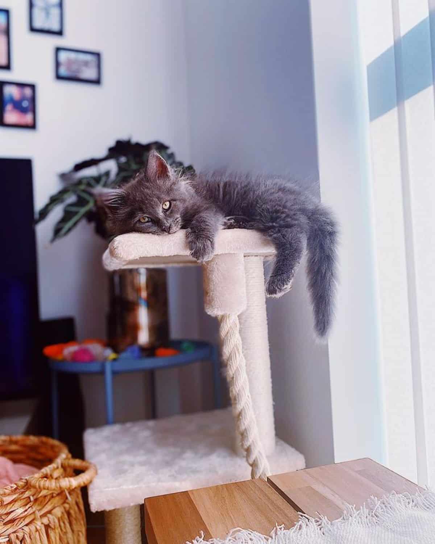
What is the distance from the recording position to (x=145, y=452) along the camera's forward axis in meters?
1.06

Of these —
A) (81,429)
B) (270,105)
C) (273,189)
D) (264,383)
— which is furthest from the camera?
(81,429)

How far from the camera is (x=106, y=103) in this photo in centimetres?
183

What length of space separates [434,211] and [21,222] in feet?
4.14

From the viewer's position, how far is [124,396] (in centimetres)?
185

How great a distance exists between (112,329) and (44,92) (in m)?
0.99

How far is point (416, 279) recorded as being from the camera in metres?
0.83

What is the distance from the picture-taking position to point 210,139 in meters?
1.63

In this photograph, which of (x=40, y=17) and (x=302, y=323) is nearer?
(x=302, y=323)

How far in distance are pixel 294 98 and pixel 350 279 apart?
44 cm

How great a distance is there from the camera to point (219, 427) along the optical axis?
1.20 m

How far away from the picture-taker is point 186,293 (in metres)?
1.91

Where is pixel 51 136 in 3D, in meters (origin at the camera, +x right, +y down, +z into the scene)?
(-0.66, -0.53, 1.77)

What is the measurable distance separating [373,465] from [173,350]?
82 centimetres

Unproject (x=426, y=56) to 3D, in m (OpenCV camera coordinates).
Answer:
(0.37, -0.38, 0.80)

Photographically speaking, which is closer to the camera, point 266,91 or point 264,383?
point 264,383

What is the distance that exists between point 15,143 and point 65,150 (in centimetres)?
18

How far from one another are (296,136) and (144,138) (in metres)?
1.00

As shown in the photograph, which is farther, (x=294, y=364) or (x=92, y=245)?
(x=92, y=245)

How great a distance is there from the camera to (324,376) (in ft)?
3.15

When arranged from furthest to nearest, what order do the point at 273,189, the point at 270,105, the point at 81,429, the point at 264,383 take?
1. the point at 81,429
2. the point at 270,105
3. the point at 264,383
4. the point at 273,189

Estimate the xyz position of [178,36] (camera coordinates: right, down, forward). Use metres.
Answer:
(-0.17, -1.01, 1.93)

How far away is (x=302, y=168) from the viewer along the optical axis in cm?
101
